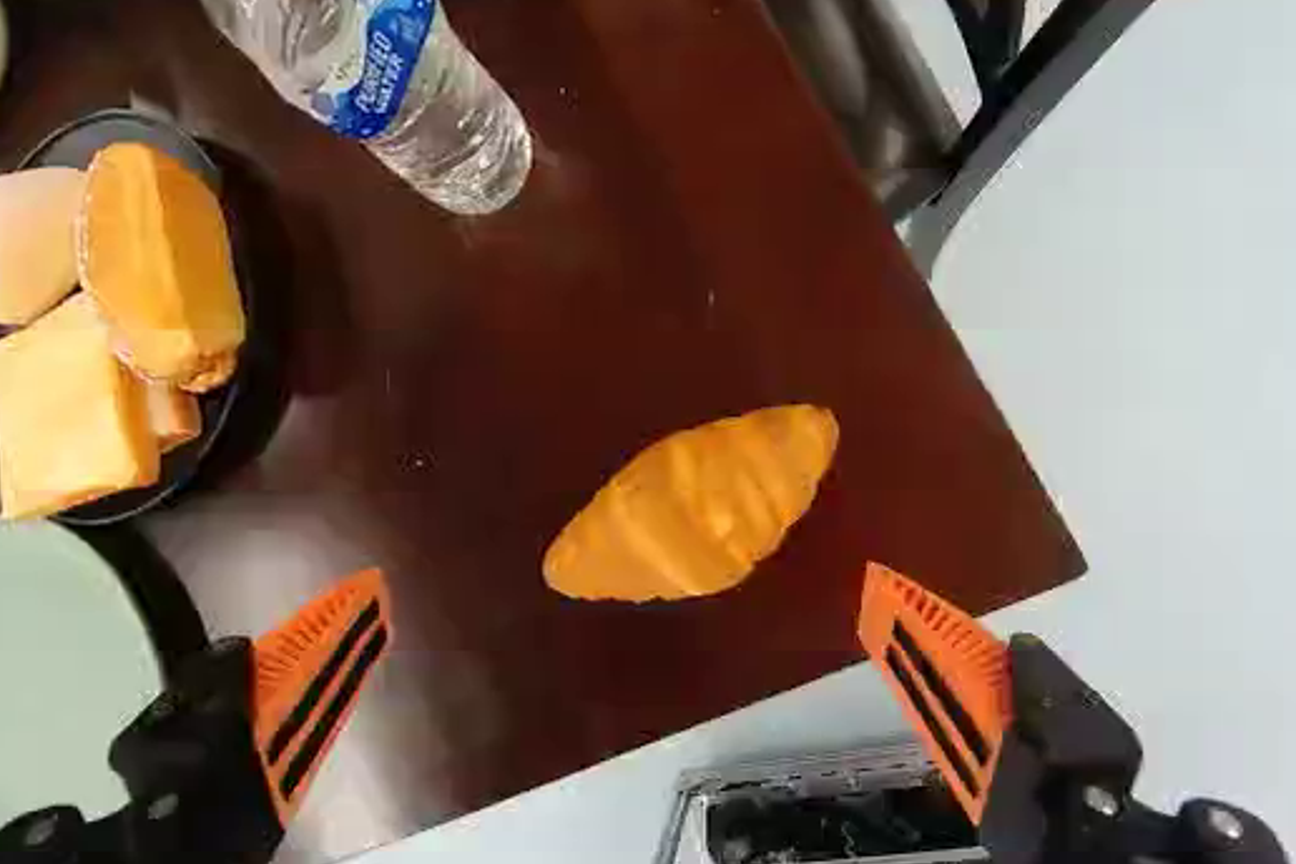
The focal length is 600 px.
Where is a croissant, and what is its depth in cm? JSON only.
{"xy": [694, 508], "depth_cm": 24.4}
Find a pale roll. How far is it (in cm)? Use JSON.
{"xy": [18, 242], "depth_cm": 34.6}
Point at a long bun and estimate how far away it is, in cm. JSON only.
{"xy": [162, 259], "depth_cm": 31.1}
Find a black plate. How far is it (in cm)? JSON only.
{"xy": [114, 503], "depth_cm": 36.7}
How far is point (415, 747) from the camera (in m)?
0.327
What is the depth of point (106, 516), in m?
0.365
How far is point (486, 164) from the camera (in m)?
0.284
